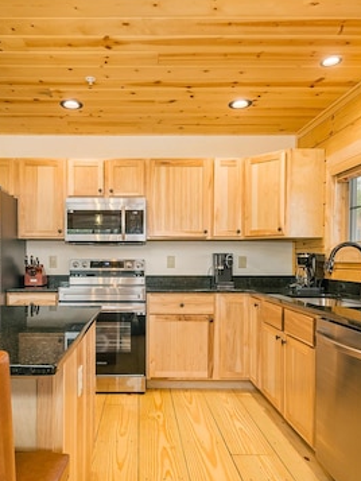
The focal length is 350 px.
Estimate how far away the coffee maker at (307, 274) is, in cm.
294.5
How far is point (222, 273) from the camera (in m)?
3.500
